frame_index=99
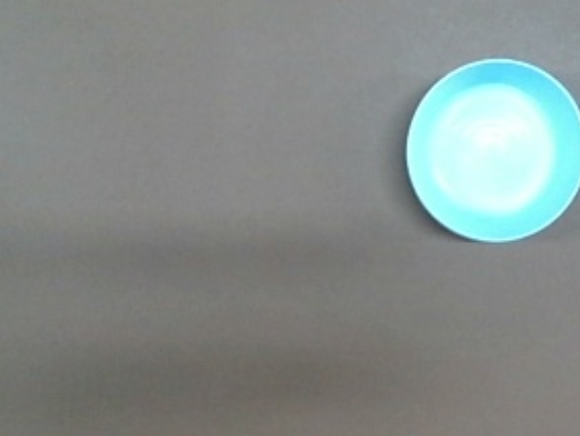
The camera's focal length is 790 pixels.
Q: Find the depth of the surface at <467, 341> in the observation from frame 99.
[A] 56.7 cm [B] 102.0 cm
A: [A]
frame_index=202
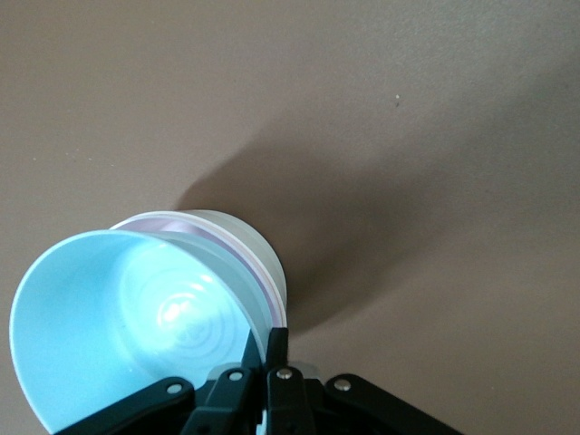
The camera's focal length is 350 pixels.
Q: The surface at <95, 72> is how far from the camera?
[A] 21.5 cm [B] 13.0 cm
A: [A]
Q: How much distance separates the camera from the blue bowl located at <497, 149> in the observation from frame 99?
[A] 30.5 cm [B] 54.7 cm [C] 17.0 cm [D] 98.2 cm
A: [B]
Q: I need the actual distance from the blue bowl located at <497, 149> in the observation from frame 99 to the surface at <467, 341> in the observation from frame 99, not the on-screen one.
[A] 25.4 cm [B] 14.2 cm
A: [B]
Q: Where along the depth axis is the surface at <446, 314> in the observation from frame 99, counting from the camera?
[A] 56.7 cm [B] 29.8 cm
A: [A]
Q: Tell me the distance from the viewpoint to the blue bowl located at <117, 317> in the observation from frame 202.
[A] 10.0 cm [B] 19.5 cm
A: [B]
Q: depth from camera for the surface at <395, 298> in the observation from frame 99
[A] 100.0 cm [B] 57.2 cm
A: [B]
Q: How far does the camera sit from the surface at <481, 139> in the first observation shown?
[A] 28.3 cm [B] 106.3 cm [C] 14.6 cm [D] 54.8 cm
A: [D]
